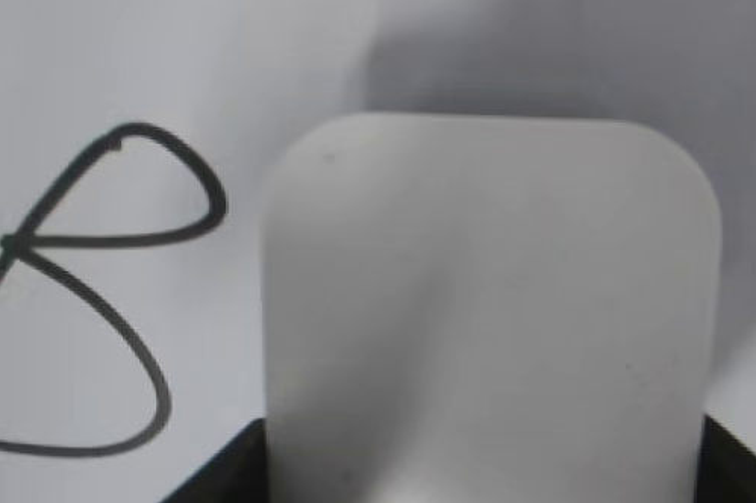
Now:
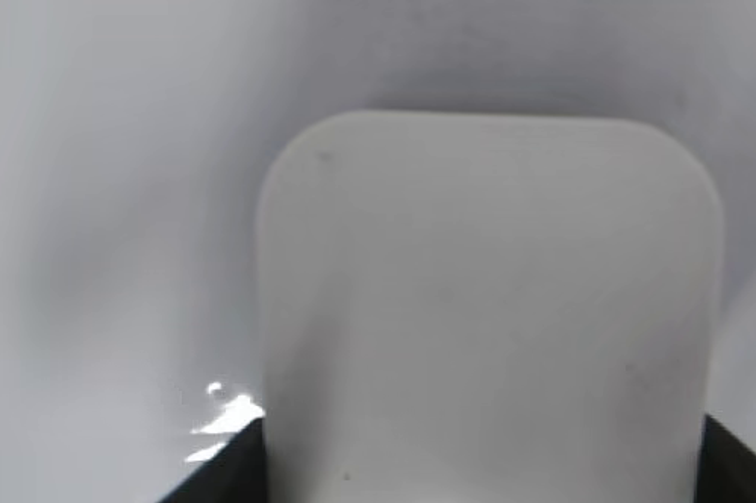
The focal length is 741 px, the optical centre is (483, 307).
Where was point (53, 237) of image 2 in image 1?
[223, 65]
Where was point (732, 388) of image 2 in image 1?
out of view
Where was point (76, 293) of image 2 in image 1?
[235, 123]
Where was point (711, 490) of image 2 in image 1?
on the gripper
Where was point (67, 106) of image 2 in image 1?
out of view
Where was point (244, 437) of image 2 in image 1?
on the gripper
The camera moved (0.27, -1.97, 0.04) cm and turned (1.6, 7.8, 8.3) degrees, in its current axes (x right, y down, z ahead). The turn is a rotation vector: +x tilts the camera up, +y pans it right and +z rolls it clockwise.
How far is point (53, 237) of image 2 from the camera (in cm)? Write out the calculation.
Match in image 1: (223, 65)
Lens distortion: small
Corrected for the turn = (223, 65) rotated by (-1.6, -7.8, -8.3) degrees = (73, 123)
Parallax in y = 123 − 237 = -114 px
Pixels from centre = 123 − 307 = -184 px
Depth = (focal length × move down − pixels from centre × move ahead) / parallax = (741 × (-1.97) − (-184) × 0.04) / (-114) = (-1459.77 − (-7.36)) / (-114) = -1452.41 / (-114) = 12.7 cm
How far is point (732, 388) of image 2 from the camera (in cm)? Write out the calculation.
Match in image 1: out of view, so can't triangulate
Depth by eye ≈ 15.6 cm
